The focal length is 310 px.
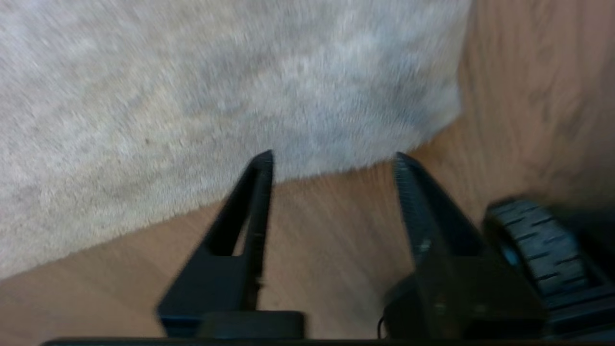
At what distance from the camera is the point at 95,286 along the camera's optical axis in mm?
535

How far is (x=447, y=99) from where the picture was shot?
342 mm

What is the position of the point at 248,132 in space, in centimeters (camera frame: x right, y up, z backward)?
(-6.7, 5.3, -35.1)

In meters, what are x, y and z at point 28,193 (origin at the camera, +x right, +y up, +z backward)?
(-0.345, -0.017, -0.381)

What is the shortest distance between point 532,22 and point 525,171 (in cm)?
21.9

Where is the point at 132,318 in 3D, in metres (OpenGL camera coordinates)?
(-0.347, -0.276, -0.614)

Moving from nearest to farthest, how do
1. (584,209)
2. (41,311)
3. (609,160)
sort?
(609,160), (584,209), (41,311)

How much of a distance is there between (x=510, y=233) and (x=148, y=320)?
0.66 m

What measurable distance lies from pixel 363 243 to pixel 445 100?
27.0cm

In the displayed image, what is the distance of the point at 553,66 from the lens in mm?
345

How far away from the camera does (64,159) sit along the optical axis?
35.3 cm

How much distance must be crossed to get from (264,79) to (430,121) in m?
0.19

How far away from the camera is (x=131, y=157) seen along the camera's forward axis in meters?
0.36

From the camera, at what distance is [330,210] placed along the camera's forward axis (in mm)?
460

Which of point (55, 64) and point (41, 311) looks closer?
point (55, 64)

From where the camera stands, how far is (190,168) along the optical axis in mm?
377

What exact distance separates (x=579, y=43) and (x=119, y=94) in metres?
0.49

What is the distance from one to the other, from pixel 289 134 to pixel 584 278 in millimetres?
394

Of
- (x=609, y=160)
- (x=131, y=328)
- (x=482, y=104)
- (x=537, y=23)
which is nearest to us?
(x=537, y=23)

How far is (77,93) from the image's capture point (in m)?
0.31

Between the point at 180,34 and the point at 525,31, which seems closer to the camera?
the point at 180,34

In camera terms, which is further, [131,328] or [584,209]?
[131,328]

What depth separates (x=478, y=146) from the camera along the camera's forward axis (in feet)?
1.35
